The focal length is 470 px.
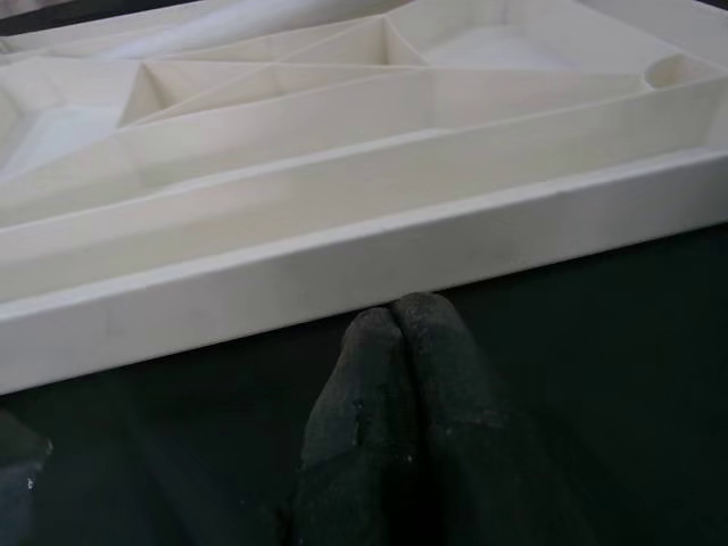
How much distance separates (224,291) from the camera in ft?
0.43

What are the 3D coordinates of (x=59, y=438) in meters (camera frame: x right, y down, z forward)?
(-0.092, 0.050, 0.138)

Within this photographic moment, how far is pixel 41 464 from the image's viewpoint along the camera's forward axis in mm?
134

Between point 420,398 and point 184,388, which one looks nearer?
point 420,398

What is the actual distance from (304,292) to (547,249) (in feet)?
0.25

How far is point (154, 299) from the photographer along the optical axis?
5.10 inches

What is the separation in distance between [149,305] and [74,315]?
0.065ft

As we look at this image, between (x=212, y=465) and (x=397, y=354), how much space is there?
3.13 inches

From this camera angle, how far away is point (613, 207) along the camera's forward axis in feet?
0.46

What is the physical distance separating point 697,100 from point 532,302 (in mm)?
81

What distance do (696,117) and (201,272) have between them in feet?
0.52

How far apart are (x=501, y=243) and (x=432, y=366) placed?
79 mm

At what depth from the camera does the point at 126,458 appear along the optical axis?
13.1 centimetres

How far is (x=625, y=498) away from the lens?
0.357 ft

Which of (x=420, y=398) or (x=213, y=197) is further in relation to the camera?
(x=213, y=197)

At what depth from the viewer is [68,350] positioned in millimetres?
136

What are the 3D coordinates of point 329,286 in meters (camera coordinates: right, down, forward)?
(-0.011, 0.004, 0.137)

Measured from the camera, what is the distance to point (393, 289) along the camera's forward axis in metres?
0.14

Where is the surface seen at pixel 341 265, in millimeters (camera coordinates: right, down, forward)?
(-7, -2, 133)

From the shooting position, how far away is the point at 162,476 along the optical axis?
4.94 inches
